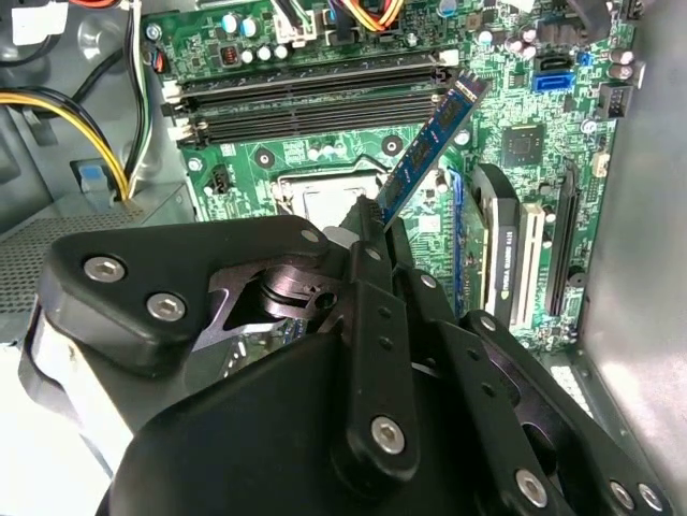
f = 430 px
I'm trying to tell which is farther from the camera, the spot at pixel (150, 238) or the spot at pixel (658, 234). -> The spot at pixel (658, 234).
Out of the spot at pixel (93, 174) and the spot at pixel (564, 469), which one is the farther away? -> The spot at pixel (93, 174).
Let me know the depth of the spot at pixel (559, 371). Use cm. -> 29.5 centimetres.
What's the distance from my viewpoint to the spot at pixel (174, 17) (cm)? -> 21.7 centimetres.
